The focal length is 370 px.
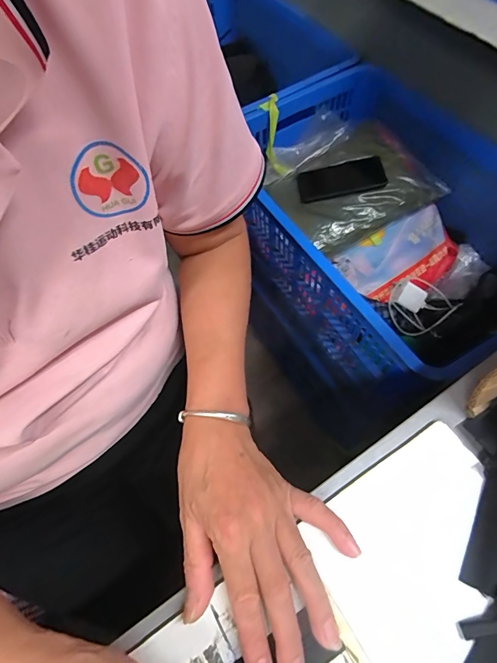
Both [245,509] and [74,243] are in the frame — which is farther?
[245,509]

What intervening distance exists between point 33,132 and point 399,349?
1.463 ft

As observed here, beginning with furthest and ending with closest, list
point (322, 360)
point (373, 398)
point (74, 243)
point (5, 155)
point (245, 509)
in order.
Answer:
point (322, 360)
point (373, 398)
point (245, 509)
point (74, 243)
point (5, 155)

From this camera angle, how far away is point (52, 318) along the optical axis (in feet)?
0.802

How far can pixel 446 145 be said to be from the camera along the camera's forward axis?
0.732 m

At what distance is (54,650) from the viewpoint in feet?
0.705

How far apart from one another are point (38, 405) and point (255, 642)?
0.702ft

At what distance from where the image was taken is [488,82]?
0.600 metres

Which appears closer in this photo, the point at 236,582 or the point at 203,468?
the point at 236,582

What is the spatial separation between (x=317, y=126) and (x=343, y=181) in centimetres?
22.5

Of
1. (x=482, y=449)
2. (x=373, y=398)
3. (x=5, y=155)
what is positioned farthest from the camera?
(x=373, y=398)

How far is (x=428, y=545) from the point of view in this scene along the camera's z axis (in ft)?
0.875

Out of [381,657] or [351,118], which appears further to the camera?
[351,118]

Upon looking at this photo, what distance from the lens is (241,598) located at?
0.781ft

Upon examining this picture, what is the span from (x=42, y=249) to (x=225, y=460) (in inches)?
7.34

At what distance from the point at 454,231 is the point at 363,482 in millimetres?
684

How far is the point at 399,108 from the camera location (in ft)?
2.560

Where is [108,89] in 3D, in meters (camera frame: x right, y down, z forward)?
(-0.070, -0.121, 0.187)

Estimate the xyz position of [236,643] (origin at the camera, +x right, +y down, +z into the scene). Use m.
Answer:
(-0.008, 0.204, 0.244)

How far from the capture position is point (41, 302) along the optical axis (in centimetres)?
23.3

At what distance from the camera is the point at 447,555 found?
10.33 inches

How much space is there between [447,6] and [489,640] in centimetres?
78.5

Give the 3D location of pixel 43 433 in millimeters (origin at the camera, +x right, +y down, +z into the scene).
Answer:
(-162, 81, 296)
